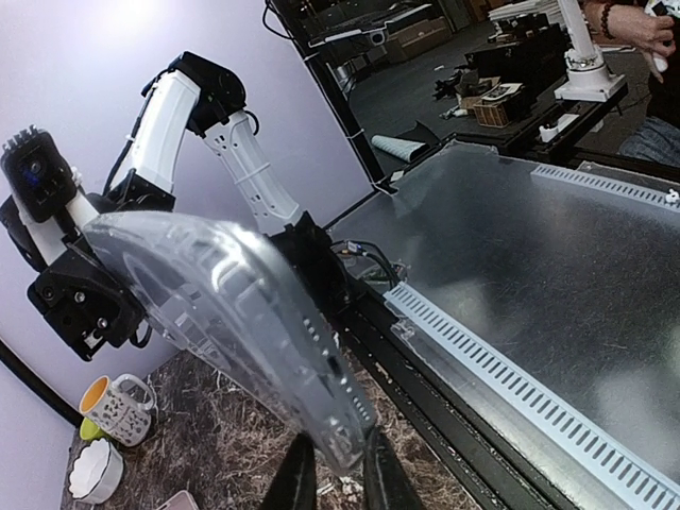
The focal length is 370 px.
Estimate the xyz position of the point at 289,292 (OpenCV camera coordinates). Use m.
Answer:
(-0.009, 0.007, 0.074)

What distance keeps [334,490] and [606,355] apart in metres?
0.320

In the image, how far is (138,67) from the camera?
0.594m

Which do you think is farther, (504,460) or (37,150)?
(504,460)

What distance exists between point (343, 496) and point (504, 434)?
0.176 m

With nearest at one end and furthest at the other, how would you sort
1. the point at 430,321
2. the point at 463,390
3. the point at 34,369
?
1. the point at 463,390
2. the point at 430,321
3. the point at 34,369

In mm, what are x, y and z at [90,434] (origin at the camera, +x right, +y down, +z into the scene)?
(-478, 353, 555)

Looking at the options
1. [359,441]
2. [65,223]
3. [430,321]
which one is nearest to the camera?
[359,441]

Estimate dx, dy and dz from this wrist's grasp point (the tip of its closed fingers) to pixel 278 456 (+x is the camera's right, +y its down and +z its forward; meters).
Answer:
(-0.069, 0.197, 0.316)

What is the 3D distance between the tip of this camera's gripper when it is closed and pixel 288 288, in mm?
52

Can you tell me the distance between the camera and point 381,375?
441mm

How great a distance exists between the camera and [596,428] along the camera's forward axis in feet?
0.804

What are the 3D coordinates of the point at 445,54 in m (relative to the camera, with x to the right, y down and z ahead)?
(1.870, -3.299, 5.154)

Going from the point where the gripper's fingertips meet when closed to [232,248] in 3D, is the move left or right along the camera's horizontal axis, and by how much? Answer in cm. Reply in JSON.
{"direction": "left", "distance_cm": 2.3}

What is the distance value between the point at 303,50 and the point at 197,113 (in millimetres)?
350

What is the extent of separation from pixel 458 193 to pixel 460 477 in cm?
53.2

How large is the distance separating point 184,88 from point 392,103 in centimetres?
474.4

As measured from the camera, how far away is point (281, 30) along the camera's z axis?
668mm

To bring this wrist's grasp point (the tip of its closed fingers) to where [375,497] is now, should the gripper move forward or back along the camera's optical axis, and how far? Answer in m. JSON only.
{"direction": "back", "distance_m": 0.031}

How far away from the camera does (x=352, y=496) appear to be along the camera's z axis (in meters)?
0.323

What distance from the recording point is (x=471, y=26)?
5.564 metres

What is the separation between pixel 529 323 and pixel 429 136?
10.104ft

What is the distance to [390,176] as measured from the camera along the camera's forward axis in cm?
88.2

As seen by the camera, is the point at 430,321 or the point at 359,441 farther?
the point at 430,321

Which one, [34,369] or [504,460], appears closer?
[504,460]

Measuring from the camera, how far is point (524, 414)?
0.301m

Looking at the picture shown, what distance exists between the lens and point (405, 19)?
68.2 cm
